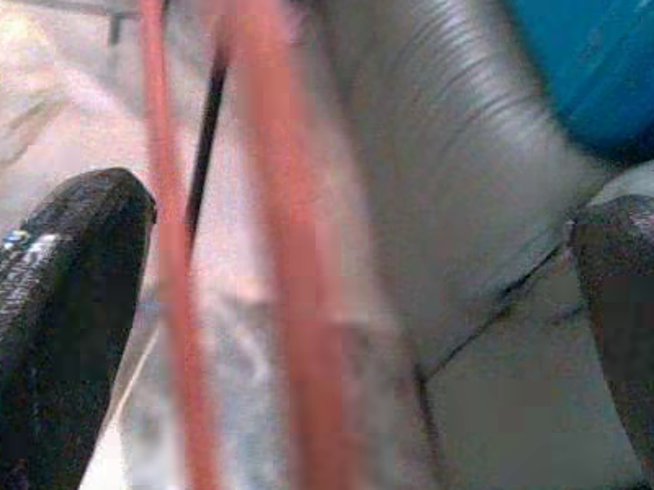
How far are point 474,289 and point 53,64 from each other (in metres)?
0.816

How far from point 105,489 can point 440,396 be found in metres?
0.404

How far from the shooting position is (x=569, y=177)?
1.988ft

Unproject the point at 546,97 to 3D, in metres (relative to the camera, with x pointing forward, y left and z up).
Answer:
(0.650, -0.215, 0.145)

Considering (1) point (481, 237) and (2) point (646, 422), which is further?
(1) point (481, 237)

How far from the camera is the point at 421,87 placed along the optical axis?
2.415 ft

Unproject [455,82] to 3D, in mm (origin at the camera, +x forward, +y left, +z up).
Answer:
(691, -134, 171)

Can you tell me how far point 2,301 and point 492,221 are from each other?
61.0 cm

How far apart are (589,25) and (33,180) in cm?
76.1

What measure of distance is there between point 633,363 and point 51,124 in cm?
106.3

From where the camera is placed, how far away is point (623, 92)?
1.935 feet

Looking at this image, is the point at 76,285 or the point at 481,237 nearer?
the point at 76,285

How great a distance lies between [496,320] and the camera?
72.3 cm

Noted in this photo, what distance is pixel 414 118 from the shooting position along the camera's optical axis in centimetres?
74.6

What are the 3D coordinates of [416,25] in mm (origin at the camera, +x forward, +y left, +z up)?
(771, -105, 260)

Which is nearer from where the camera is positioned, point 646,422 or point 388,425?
point 646,422

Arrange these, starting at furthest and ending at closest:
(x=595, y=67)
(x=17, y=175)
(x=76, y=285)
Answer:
(x=17, y=175) → (x=595, y=67) → (x=76, y=285)

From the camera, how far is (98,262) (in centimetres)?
7.8

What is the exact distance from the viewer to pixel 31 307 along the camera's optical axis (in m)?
0.064

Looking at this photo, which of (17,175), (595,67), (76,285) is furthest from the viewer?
(17,175)

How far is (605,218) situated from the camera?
0.312 ft

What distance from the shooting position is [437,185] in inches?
27.79

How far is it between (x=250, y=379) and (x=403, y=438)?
22.6 cm
